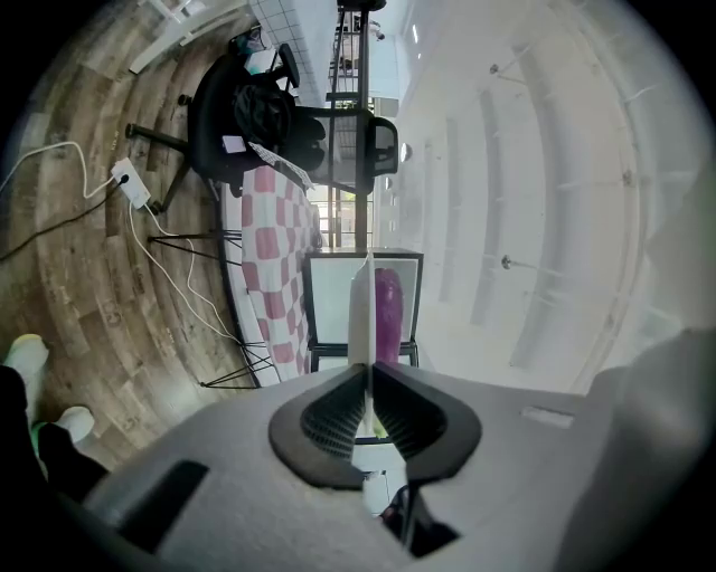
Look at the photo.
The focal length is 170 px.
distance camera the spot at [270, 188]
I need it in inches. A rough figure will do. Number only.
16
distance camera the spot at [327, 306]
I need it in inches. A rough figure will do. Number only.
29
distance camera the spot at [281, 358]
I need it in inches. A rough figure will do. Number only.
21
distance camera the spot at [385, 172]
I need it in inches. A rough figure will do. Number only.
34
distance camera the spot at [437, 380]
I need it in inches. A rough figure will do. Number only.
3
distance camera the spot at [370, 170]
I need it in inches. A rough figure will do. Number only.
34
